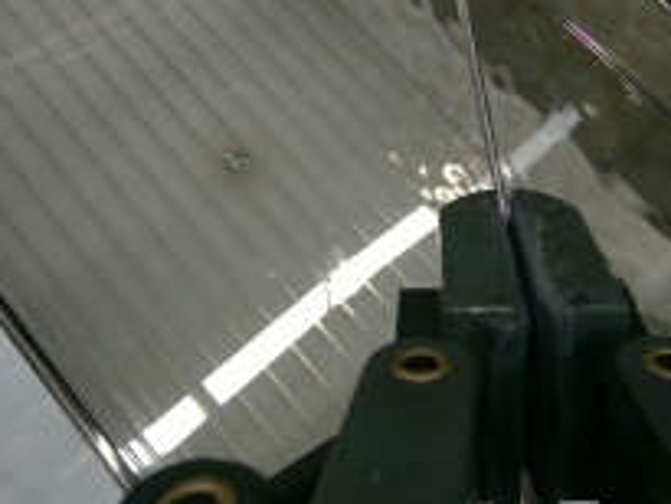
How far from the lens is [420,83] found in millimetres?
263

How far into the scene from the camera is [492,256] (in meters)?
0.088

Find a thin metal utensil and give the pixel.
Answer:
(466,18)

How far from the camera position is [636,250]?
242 millimetres

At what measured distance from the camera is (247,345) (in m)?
0.222

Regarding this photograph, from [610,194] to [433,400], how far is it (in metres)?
0.211

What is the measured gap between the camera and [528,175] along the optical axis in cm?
25.3

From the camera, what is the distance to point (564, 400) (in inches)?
2.98

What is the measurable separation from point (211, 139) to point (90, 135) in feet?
0.128

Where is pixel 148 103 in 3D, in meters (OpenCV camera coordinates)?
(-0.063, -0.052, 0.256)

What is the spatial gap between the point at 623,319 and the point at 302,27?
22.5 cm

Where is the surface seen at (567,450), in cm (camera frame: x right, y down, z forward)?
(2.6, 2.2, 7.7)

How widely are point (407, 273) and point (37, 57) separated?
0.491ft

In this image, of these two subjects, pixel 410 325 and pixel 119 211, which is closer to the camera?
pixel 410 325

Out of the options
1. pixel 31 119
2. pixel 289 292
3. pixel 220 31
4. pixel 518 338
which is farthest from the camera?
pixel 220 31

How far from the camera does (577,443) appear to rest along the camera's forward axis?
7.7cm

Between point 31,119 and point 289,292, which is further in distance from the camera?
point 31,119

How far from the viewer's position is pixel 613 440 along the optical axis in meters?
0.073
